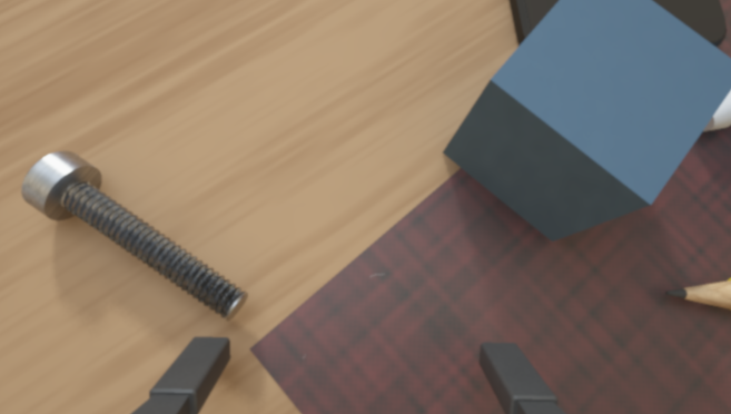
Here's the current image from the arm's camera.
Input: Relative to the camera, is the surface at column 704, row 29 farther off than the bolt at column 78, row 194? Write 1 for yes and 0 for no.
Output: 1
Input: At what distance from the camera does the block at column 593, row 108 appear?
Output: About 10.8 cm.
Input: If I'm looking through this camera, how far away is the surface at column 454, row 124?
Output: About 15.6 cm.
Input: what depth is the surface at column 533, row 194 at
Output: About 13.4 cm.
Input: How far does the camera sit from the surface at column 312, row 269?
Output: About 14.0 cm.
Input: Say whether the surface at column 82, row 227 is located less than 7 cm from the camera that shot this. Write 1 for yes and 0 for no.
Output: 0
